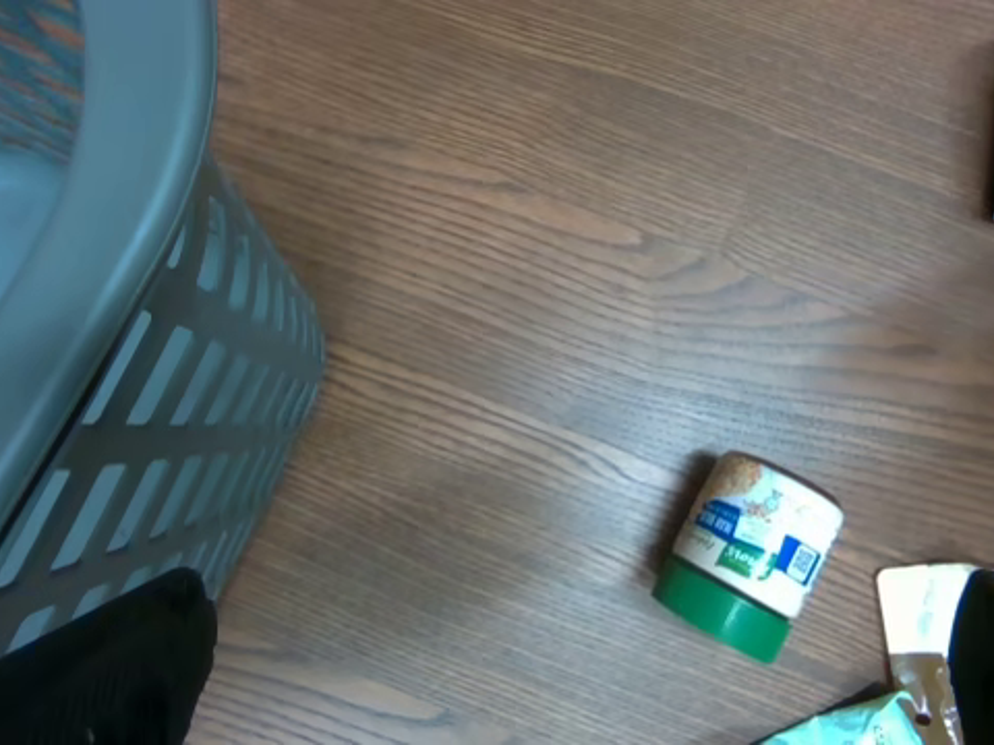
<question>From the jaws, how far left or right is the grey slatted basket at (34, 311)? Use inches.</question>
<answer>3.0 inches left</answer>
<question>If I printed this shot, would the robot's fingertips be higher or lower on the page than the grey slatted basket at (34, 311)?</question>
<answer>Lower</answer>
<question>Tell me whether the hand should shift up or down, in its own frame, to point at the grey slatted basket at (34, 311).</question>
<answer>Up</answer>
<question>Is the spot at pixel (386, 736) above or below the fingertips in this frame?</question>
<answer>Below</answer>
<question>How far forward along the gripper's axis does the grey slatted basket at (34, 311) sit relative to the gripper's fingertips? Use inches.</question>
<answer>Roughly 0.9 inches</answer>
